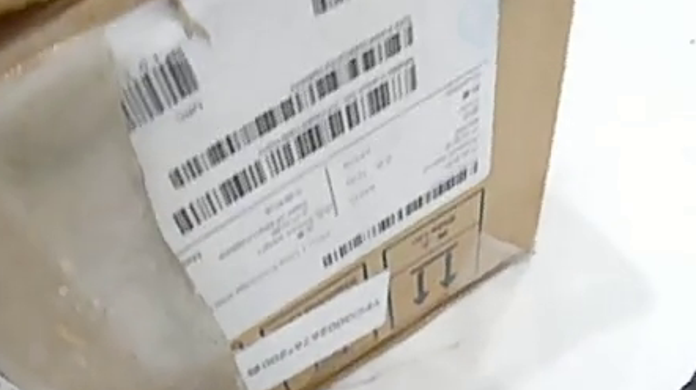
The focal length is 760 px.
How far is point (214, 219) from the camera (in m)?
0.15
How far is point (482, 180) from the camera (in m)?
0.19
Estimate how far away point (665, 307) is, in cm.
22.6
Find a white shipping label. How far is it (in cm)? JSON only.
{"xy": [348, 316], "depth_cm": 20.9}
